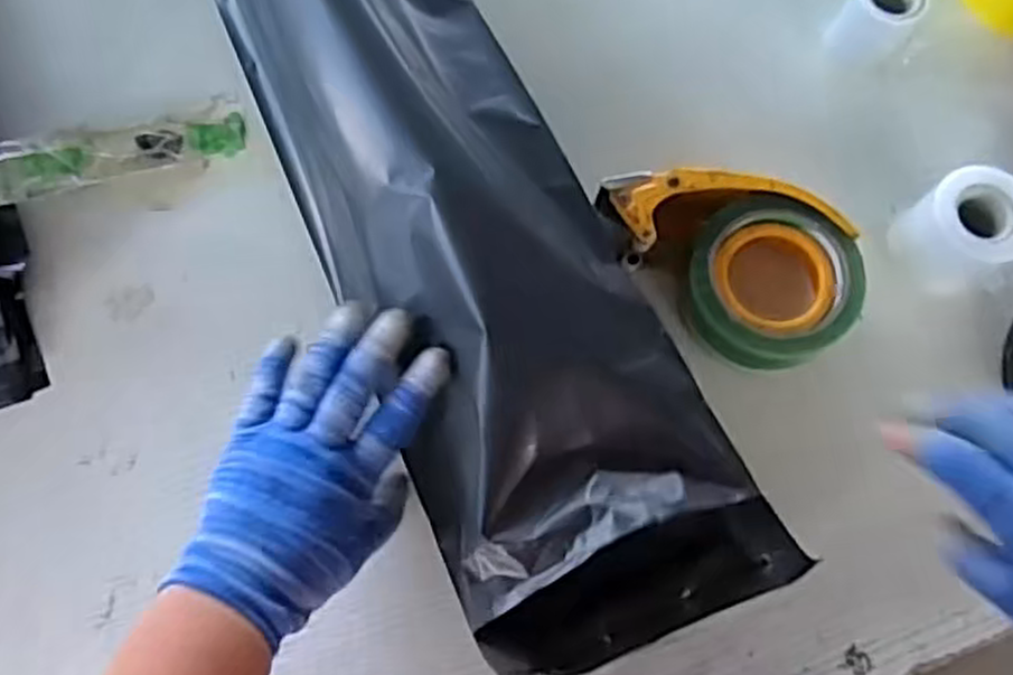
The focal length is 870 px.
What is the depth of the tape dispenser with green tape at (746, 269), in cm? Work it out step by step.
Edges: (625, 259), (862, 259)
Real size ≈ 15.0 cm
Apparent size = 862 - 625 = 237 px
Depth = focal length * real size / apparent size = 870 * 15.0 / 237 = 55.1 cm
